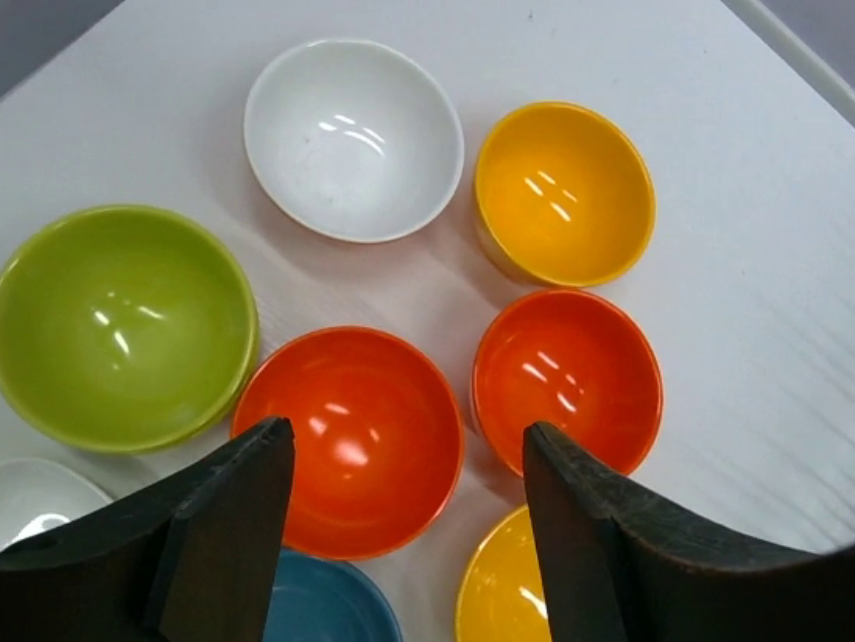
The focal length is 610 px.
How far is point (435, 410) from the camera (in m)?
0.31
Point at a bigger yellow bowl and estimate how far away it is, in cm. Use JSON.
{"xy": [562, 183], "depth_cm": 37.5}
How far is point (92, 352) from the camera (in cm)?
28.6
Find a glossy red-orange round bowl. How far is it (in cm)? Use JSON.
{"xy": [369, 404], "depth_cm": 31.8}
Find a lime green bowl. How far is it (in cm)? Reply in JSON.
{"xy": [120, 328], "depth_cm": 29.1}
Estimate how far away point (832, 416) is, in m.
0.43
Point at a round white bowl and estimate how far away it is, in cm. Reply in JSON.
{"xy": [352, 131], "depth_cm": 36.1}
